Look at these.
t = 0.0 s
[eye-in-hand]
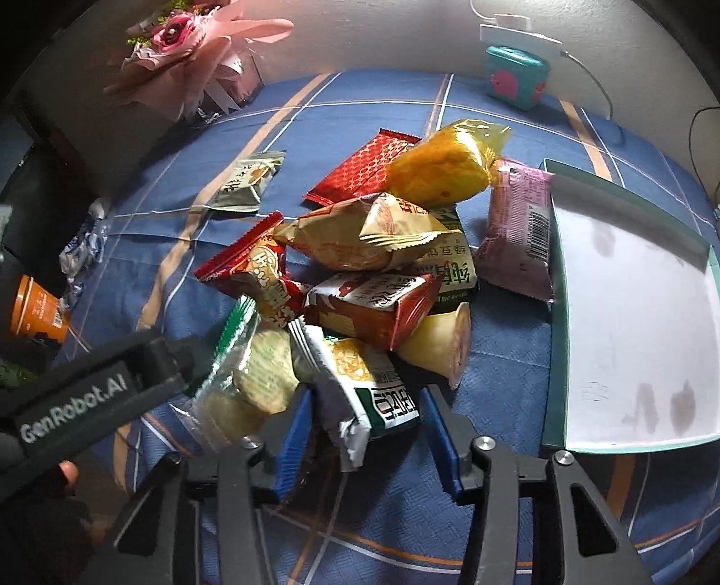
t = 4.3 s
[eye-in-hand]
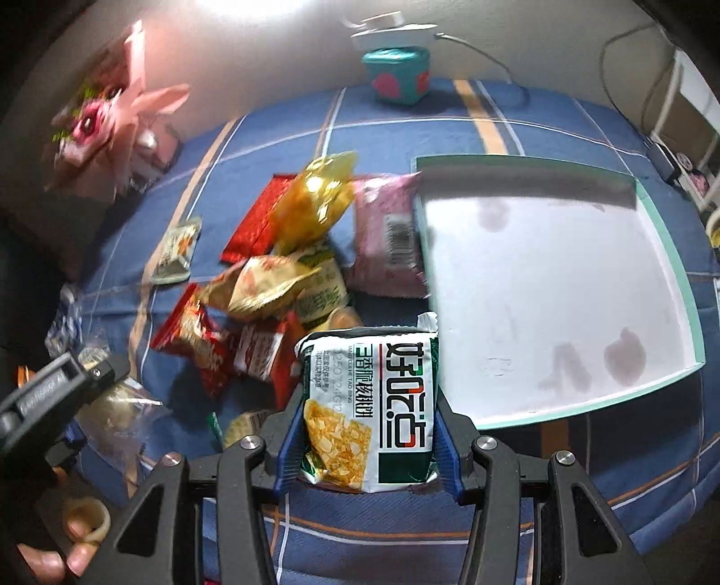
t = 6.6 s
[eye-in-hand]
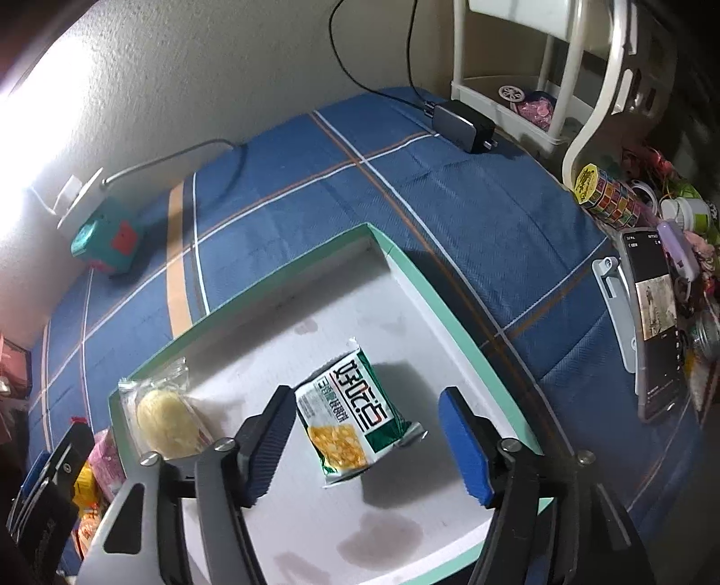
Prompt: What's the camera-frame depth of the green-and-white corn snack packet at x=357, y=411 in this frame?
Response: Depth: 5.8 inches.

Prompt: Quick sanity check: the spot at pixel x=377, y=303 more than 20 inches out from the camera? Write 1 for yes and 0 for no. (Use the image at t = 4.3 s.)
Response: 0

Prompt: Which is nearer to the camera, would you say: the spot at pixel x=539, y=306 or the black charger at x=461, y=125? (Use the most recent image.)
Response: The spot at pixel x=539, y=306 is closer.

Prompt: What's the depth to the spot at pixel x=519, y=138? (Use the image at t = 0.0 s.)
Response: The camera is 8.9 inches from the spot at pixel x=519, y=138.

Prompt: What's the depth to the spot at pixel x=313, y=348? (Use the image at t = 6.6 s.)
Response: Close to 7.6 inches.

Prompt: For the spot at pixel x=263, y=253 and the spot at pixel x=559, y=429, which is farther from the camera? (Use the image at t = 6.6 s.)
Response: The spot at pixel x=263, y=253, by depth.

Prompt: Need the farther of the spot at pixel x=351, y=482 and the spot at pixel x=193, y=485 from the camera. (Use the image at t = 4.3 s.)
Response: Farther: the spot at pixel x=351, y=482

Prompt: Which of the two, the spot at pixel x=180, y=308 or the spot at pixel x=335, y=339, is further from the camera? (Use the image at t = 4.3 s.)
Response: The spot at pixel x=180, y=308 sits farther back.

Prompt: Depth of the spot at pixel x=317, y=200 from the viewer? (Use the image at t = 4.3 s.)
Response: Approximately 6.8 inches.

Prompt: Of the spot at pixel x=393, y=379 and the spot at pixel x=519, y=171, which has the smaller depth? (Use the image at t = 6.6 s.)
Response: The spot at pixel x=393, y=379 sits closer.

